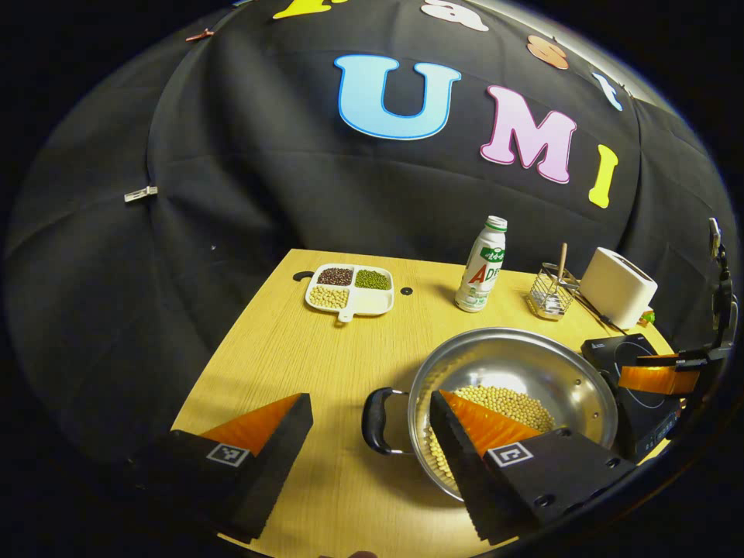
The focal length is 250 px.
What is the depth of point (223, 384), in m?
0.253
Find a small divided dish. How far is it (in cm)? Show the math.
Location: (369, 301)
Edges: (306, 290), (394, 296)
Span in the image = √((394 - 306)² + (296 - 290)²) = 88 px
True span ≈ 16.3 cm
Distance from the camera = focal length · true span / span in the image = 250 · 16.3 / 88 = 46.3 cm
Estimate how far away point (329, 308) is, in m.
0.406
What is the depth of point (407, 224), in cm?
66.9
